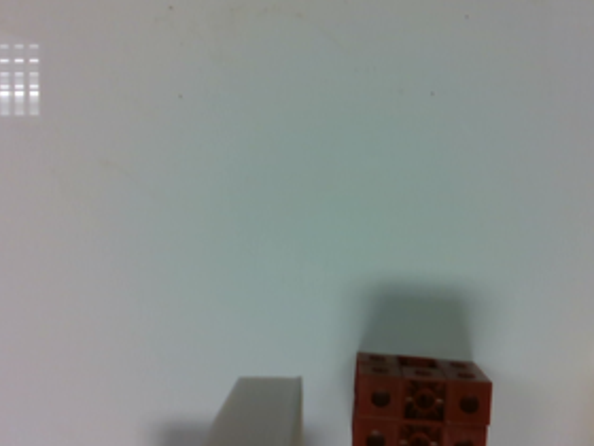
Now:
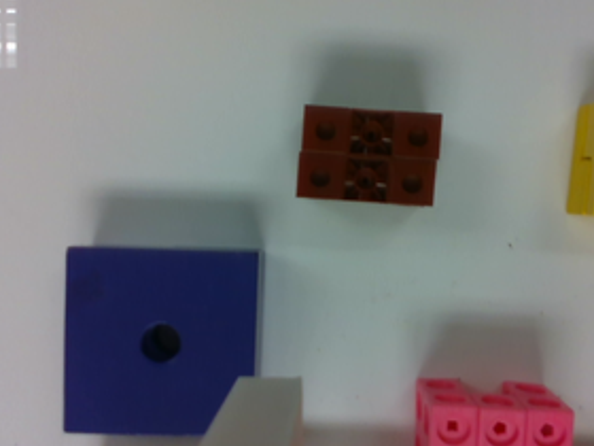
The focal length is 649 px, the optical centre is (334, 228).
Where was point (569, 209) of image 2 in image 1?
out of view
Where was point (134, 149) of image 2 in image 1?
[193, 386]
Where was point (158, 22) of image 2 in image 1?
[217, 267]
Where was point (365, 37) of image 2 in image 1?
[413, 279]
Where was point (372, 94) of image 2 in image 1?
[419, 332]
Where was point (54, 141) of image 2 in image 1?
[117, 379]
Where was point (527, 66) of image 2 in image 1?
[568, 307]
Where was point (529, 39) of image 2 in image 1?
[570, 281]
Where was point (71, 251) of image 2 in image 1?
out of view
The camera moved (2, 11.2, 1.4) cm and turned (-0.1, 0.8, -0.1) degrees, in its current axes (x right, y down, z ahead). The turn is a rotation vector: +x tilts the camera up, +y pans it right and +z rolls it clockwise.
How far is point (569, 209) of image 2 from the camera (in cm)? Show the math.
Match in image 1: out of view, so can't triangulate
Estimated depth ≈ 30.1 cm
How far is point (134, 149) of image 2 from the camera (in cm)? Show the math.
Match in image 1: (193, 386)
Lens distortion: small
Without the rotation = (193, 386) rotated by (0.1, -0.8, 0.1) degrees = (183, 385)
Parallax in y = 385 - 149 = 236 px
Pixels from centre = 385 - 228 = 157 px
Depth = (focal length · move down - pixels from centre · move ahead) / parallax = (649 · 11.2 - 157 · 1.4) / 236 = (7268.8 - 219.8) / 236 = 7049 / 236 = 29.9 cm
